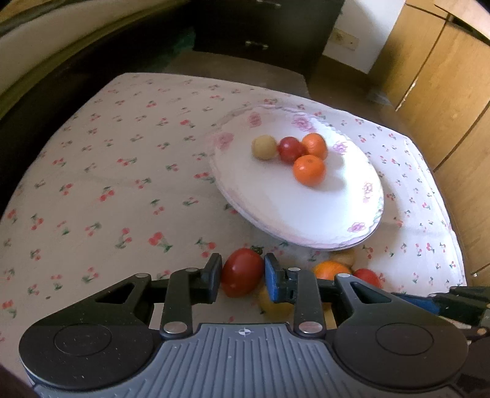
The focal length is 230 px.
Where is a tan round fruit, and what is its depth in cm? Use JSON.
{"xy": [264, 145], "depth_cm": 22.5}
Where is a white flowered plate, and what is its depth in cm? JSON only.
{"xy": [336, 214], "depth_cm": 21.6}
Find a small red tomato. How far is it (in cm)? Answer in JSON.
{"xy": [290, 148], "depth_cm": 22.6}
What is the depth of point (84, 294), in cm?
12.9
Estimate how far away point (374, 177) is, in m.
0.224
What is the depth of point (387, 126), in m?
0.963
